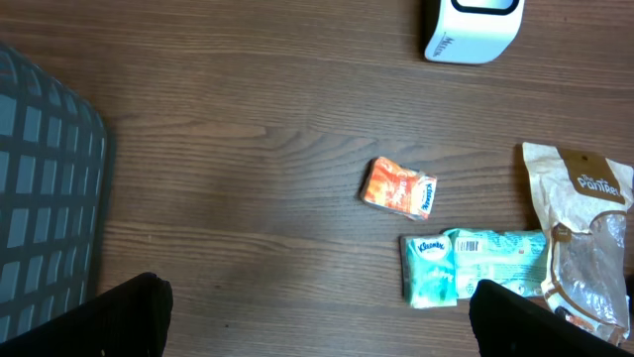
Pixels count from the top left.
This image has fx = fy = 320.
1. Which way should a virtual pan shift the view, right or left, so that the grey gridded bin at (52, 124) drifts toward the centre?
left
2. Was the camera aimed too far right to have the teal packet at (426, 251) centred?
no
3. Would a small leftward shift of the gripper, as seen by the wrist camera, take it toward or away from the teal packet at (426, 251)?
away from
